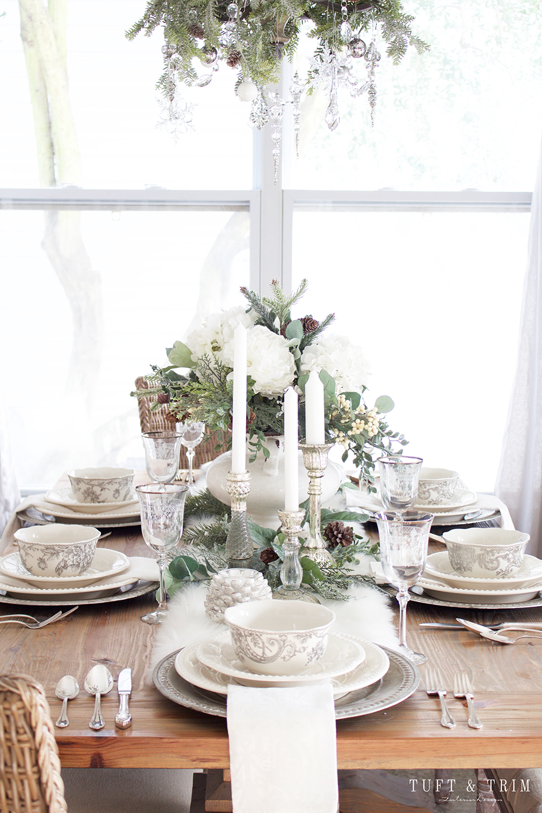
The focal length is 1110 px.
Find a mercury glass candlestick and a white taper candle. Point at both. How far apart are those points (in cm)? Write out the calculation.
Mercury glass candlestick: pixel (315, 495), depth: about 186.2 cm
White taper candle: pixel (238, 401), depth: about 179.9 cm
Offset in the image plane: about 20.4 cm
Depth offset = 186.2 - 179.9 = 6.3 cm
Total distance = sqrt(offset in the image plane^2 + depth offset^2) = sqrt(20.4^2 + 6.3^2) = 21.4 cm
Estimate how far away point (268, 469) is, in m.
2.05
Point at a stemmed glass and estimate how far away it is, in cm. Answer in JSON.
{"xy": [404, 560], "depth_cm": 157.5}
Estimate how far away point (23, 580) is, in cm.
183.9
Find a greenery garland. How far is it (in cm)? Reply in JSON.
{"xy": [263, 540], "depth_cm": 190.7}
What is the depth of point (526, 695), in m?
1.47
